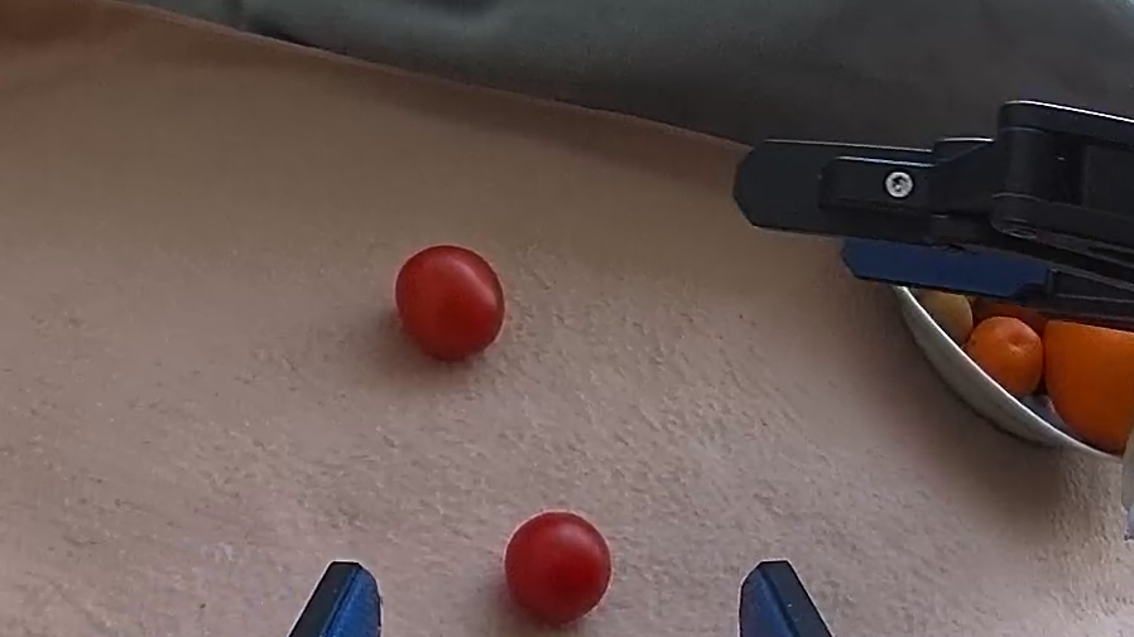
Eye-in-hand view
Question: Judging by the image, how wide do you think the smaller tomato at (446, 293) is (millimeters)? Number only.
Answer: 30

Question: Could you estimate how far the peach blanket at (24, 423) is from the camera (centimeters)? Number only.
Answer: 15.8

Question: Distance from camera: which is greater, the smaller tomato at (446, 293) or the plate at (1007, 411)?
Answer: plate

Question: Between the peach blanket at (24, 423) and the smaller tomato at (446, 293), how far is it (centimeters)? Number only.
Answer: 11.9

